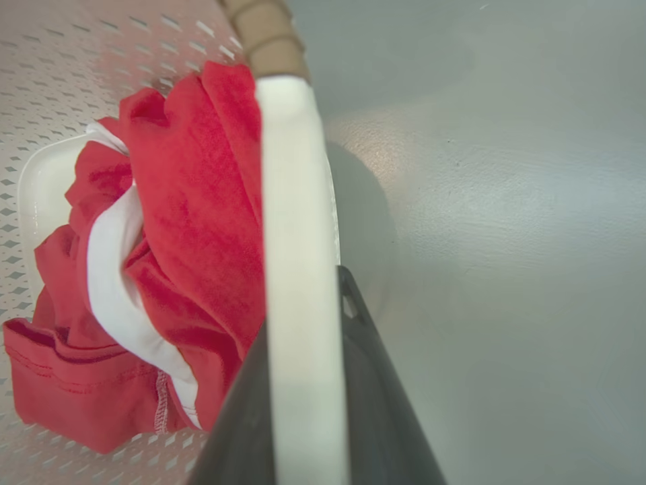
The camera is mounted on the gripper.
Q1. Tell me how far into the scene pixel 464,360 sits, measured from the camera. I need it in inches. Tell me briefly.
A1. The estimated depth of pixel 464,360 from the camera is 7.3 in.

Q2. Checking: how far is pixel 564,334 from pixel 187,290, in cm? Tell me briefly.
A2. The direct distance between pixel 564,334 and pixel 187,290 works out to 18.9 cm.

